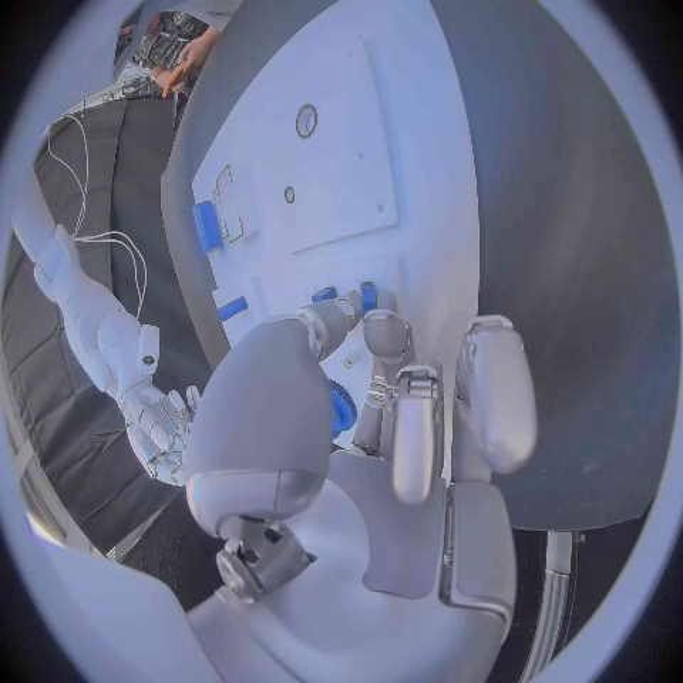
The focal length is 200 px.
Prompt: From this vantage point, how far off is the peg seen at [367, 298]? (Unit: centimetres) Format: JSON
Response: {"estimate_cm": 13.5}

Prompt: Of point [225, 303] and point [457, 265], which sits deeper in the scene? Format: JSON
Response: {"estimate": "point [225, 303]"}

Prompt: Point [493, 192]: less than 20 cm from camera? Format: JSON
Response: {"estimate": true}

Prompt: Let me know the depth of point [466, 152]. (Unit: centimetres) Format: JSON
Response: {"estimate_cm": 7.6}

